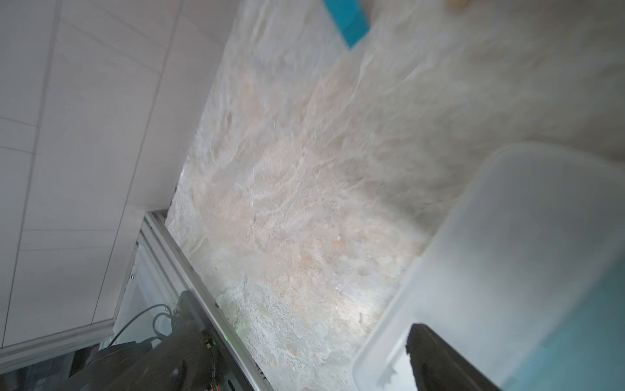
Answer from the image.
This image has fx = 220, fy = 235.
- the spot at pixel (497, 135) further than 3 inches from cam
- yes
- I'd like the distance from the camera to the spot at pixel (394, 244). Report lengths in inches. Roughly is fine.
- Maybe 8 inches.
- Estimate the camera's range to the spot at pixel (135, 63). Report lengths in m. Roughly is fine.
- Around 0.36 meters.
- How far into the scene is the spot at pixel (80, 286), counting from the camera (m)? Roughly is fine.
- Estimated at 0.46 meters.
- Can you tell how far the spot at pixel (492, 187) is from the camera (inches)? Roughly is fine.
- 6 inches, roughly.
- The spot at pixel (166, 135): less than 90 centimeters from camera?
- yes
